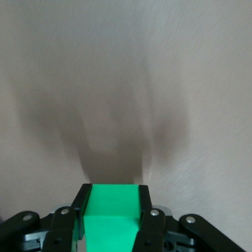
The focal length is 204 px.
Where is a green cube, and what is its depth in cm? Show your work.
Pixel: (112, 215)
Endpoints: (82, 218), (140, 218)
Size in the image = 140 - 82 = 58 px
Real size ~ 3.4 cm
Depth = focal length * real size / size in the image = 204 * 3.4 / 58 = 12.0 cm
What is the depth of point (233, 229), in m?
0.175
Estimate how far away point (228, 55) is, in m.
0.157
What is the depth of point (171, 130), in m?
0.171
